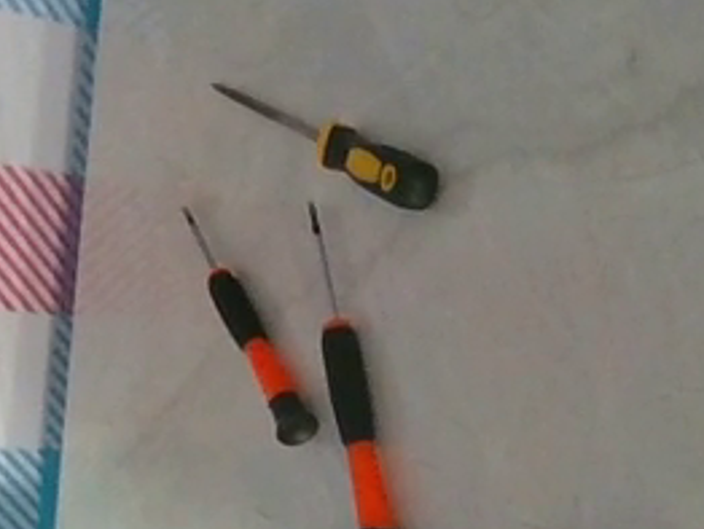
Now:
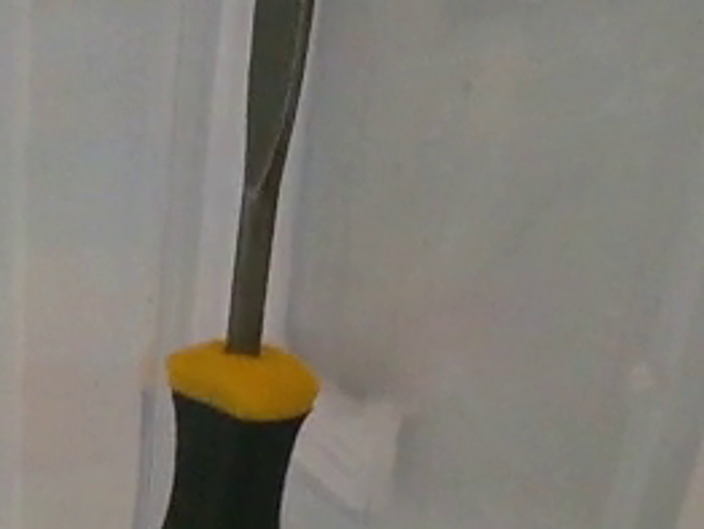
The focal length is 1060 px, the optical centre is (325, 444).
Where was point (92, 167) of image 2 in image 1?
out of view
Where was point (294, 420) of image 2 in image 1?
moved
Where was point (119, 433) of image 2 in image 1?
out of view
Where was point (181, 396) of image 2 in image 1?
moved
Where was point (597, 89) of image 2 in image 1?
out of view
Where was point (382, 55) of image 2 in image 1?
out of view
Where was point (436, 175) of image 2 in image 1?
out of view
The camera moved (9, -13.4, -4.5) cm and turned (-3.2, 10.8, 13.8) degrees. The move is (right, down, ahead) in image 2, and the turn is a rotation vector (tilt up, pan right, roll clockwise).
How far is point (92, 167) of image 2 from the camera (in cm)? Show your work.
Match in image 1: out of view, so can't triangulate
Depth ≈ 26.4 cm
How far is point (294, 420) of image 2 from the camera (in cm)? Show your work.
Match in image 1: it moved, so can't triangulate
Depth ≈ 11.6 cm
